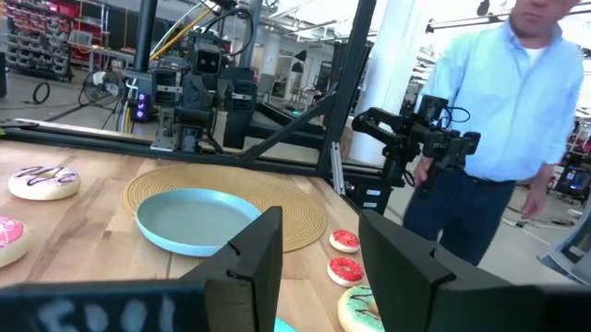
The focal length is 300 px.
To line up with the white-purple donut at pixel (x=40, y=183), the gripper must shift left.
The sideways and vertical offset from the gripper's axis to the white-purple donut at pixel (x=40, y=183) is 32.0 centimeters left and 8.2 centimeters down.
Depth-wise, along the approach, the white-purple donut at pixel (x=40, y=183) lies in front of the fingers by 22.9 centimeters.
